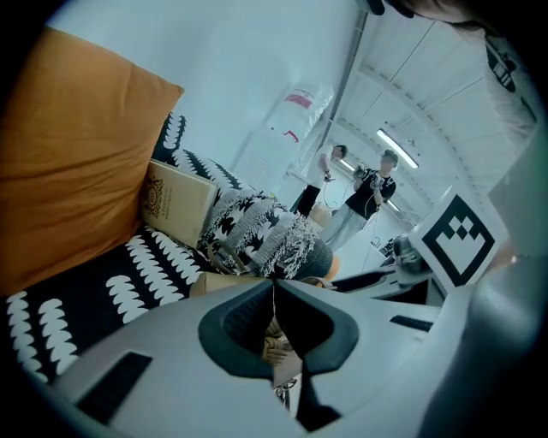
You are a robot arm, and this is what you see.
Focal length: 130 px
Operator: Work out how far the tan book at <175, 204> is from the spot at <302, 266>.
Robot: 0.316m
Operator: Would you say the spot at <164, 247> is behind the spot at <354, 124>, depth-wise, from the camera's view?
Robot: no
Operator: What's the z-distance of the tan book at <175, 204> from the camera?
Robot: 0.246m
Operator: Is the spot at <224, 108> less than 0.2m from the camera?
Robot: no
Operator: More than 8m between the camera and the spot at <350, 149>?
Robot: no
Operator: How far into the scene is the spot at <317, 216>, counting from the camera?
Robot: 4.035m
